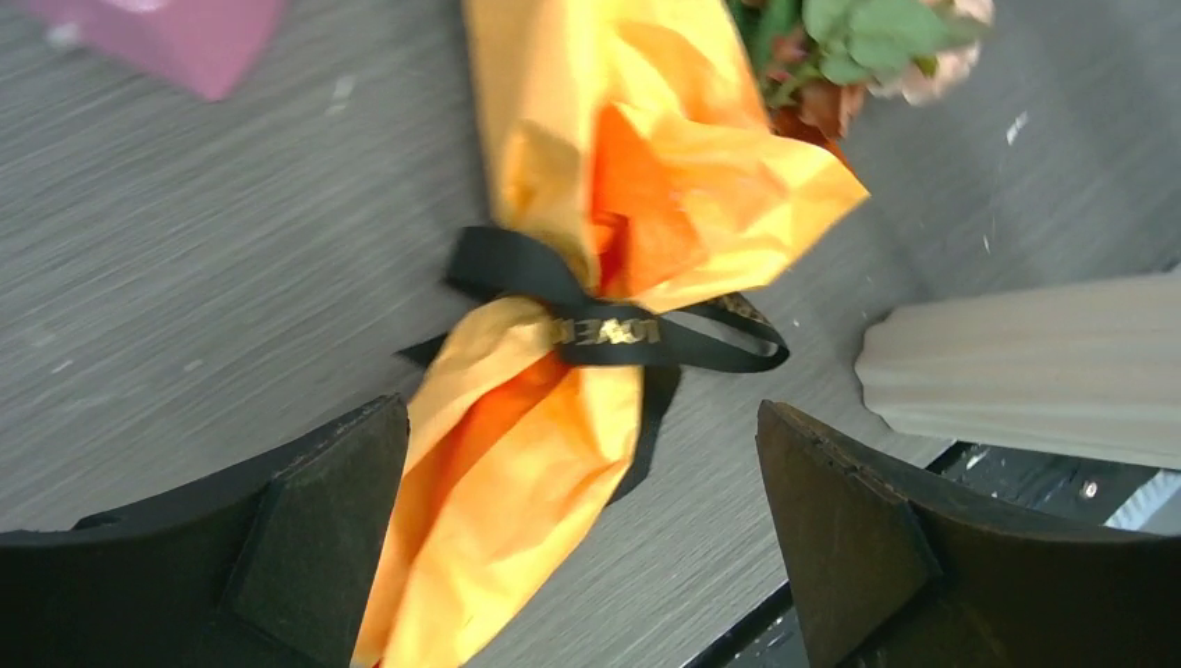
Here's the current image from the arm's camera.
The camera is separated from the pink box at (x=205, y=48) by 27.8 cm.
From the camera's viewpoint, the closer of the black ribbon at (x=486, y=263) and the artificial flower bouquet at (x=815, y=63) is the black ribbon.
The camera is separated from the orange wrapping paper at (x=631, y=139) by 26.5 cm.
